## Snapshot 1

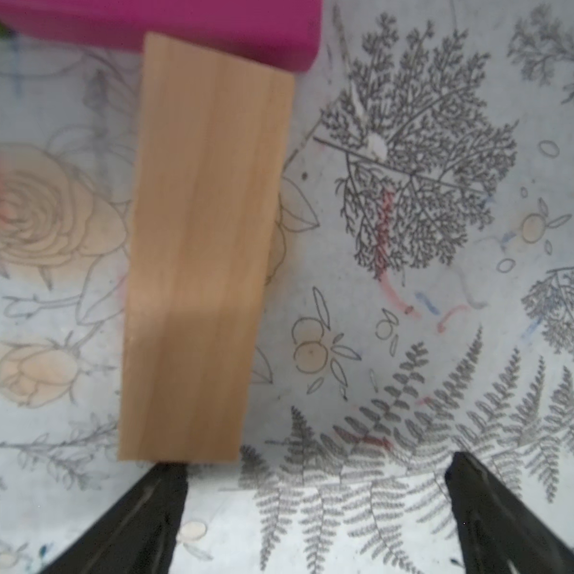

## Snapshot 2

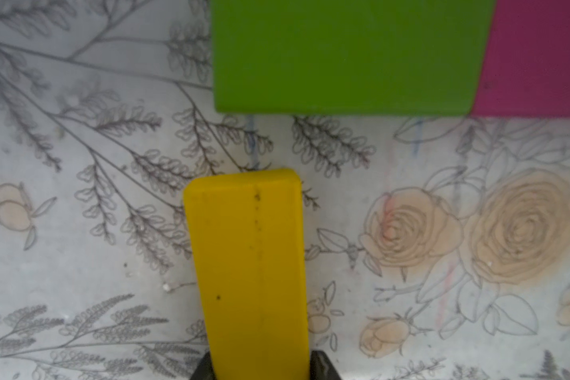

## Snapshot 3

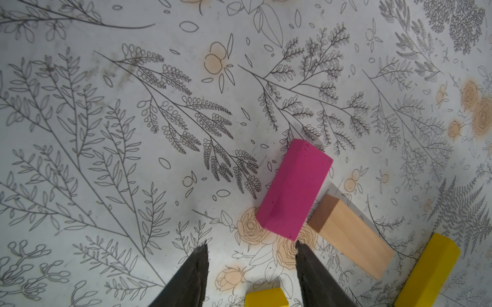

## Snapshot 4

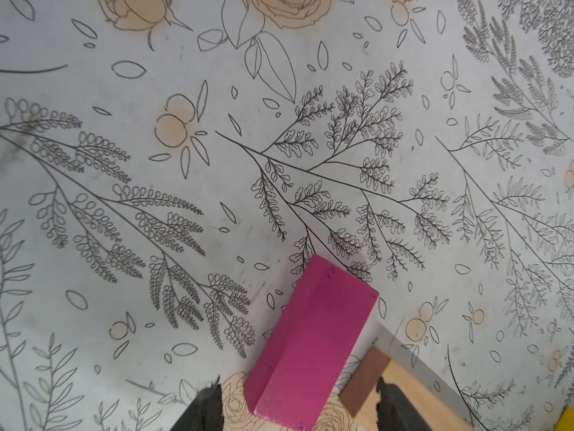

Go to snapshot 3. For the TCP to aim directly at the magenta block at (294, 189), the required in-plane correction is 31 mm to the right and 16 mm up.
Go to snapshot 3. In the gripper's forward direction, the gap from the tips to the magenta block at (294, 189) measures 30 mm.
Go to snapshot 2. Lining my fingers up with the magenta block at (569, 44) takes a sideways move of 69 mm to the right.
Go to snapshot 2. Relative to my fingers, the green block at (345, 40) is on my right.
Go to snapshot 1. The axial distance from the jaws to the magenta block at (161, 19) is 11 mm.
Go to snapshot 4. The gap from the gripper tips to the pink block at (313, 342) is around 26 mm.
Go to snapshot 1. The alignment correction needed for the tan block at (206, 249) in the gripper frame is 25 mm to the left and 63 mm up.
